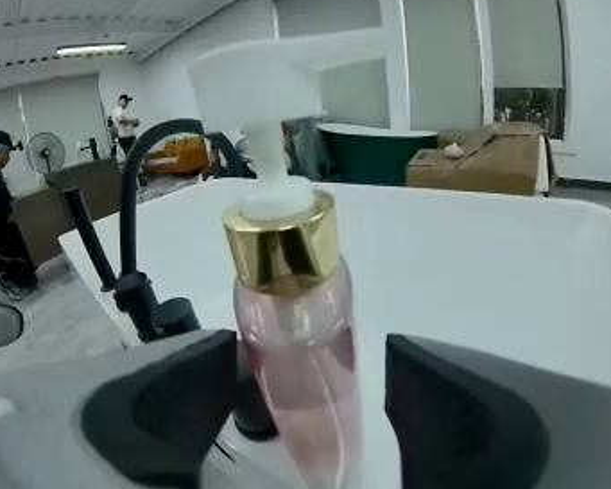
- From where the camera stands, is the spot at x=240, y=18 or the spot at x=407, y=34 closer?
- the spot at x=407, y=34
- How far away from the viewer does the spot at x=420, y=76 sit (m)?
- 2.53 metres
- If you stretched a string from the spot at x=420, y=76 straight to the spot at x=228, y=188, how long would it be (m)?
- 2.71 metres
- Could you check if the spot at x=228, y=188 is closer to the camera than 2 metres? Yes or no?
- yes
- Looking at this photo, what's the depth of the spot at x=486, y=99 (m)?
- 2.24 metres
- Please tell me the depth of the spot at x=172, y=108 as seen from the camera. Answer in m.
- 4.97 metres
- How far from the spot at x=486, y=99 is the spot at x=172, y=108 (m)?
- 5.68 metres
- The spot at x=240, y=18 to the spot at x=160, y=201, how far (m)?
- 3.97 metres
